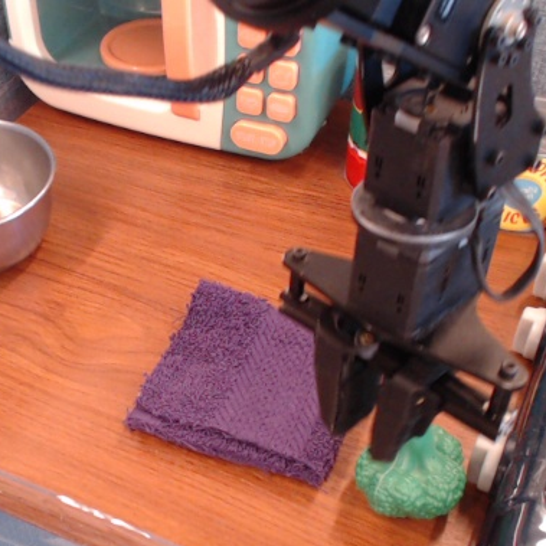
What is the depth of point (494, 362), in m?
0.292
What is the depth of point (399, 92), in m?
0.268
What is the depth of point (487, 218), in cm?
29.4
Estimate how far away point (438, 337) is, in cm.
30.2
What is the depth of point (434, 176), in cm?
25.8
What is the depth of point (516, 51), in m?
0.235
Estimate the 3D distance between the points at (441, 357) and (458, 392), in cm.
2.0
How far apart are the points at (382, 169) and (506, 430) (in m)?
0.101
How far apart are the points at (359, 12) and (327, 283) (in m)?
0.139
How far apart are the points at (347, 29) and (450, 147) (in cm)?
6.7
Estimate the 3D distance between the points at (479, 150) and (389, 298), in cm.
6.4
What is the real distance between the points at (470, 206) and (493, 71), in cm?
5.6
